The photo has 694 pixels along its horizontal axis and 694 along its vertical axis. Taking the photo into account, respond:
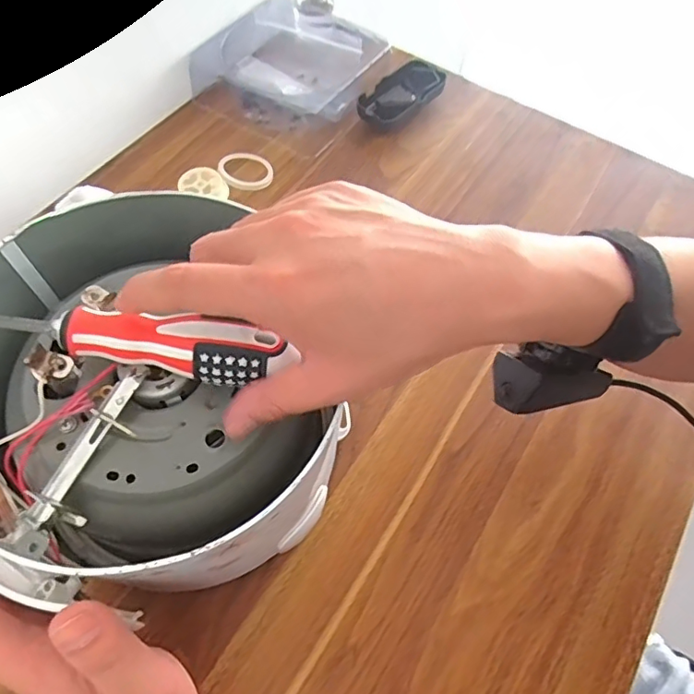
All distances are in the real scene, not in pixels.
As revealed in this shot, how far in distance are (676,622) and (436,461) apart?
31.5 cm

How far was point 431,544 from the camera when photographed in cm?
37.4

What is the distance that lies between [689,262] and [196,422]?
27.2cm

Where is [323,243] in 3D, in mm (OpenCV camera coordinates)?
(-10, -43, 218)

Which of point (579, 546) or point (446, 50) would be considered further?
point (446, 50)

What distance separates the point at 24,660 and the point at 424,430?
281mm

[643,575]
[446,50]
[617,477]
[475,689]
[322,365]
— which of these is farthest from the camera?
[446,50]

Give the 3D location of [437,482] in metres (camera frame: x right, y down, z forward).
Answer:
(0.068, 0.101, 0.396)

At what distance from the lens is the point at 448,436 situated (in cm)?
41.1

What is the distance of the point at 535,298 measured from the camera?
0.232 metres

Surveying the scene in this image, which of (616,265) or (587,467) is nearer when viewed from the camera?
(616,265)

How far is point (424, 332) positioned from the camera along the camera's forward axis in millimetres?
225

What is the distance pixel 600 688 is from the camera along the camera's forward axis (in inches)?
13.10

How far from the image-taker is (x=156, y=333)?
25.8cm

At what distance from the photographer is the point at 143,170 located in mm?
547

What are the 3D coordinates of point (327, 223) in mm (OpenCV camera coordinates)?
(-8, -52, 226)

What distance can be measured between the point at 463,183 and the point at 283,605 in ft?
1.441

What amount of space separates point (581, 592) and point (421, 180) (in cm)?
40.7

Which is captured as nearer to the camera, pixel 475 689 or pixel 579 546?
pixel 475 689

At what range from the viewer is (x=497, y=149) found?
1.944ft

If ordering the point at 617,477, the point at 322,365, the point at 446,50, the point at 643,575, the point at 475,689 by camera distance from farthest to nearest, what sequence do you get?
the point at 446,50 → the point at 617,477 → the point at 643,575 → the point at 475,689 → the point at 322,365

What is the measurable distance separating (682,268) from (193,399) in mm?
269

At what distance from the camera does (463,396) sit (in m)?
0.425
